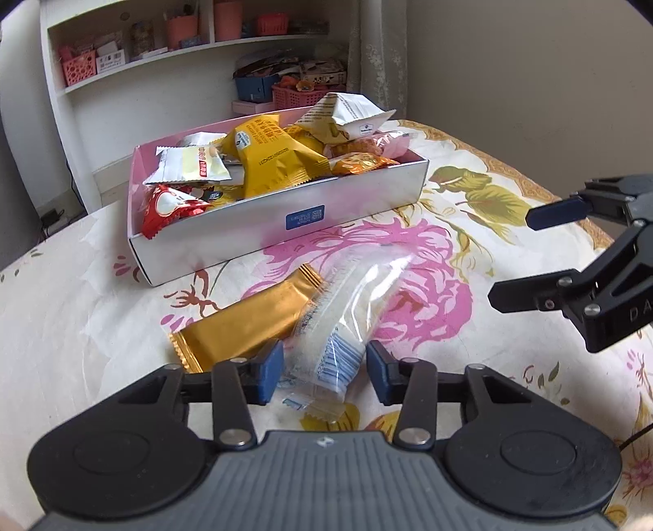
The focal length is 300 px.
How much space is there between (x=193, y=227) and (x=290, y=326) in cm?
9.1

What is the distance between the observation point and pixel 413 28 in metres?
0.726

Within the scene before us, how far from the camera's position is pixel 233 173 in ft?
0.748

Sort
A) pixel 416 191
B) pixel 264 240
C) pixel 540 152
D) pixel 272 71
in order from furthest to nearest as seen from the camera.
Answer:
1. pixel 272 71
2. pixel 540 152
3. pixel 416 191
4. pixel 264 240

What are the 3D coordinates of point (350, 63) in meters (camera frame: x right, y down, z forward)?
(0.079, -0.642, 0.749)

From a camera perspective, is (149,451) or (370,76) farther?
(370,76)

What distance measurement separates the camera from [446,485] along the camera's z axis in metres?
0.044

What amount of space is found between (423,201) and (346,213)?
9.2 centimetres

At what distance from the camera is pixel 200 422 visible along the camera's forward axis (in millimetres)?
137

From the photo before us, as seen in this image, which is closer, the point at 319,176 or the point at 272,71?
the point at 319,176

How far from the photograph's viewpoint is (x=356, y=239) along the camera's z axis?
0.237m

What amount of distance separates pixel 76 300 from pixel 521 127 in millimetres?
1026

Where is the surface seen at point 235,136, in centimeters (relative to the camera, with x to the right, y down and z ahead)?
(-7.6, -12.0, 23.2)

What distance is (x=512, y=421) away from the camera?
2.27 inches

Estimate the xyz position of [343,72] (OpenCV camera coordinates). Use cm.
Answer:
(6.2, -65.5, 81.0)

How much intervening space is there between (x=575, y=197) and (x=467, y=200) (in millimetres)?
141

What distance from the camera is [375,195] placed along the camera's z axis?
24.7 centimetres

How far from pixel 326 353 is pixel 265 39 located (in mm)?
1086

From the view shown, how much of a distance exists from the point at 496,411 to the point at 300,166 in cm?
21.0

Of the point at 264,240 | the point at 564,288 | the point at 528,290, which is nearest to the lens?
the point at 564,288

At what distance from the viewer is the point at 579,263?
234 millimetres

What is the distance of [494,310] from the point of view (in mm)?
191

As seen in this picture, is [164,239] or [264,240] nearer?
[164,239]
